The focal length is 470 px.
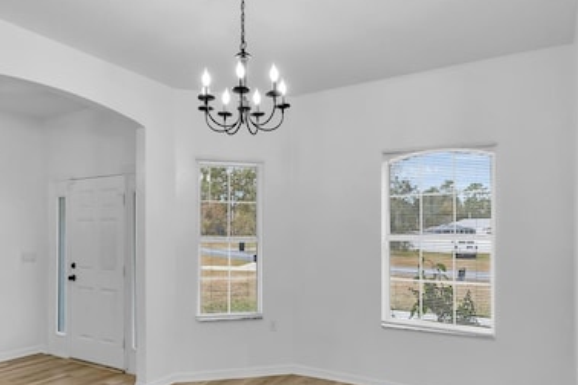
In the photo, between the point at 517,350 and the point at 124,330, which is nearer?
the point at 517,350

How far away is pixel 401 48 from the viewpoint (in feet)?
12.3

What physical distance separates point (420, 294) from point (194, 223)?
2252 millimetres

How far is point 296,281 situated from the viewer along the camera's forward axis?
15.7ft

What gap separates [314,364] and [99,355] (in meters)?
2.38

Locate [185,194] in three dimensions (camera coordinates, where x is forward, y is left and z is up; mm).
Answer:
(4603, 1031, -30)

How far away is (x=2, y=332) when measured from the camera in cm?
507

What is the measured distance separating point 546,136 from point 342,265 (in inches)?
79.2

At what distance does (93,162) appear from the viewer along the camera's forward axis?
17.3ft

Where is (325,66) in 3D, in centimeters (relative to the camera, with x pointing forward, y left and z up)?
(410, -30, 106)

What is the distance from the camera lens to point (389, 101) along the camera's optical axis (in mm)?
4422

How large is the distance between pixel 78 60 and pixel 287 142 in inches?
83.0

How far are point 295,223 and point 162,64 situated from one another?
198 cm

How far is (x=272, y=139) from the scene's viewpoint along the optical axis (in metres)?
4.87

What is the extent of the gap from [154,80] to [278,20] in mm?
1662

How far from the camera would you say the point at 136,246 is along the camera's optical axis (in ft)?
14.5

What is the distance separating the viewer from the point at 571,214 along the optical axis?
11.8ft

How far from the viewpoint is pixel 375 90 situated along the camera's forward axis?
14.8 ft

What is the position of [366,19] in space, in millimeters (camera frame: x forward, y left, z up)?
(3251, -510, 1142)
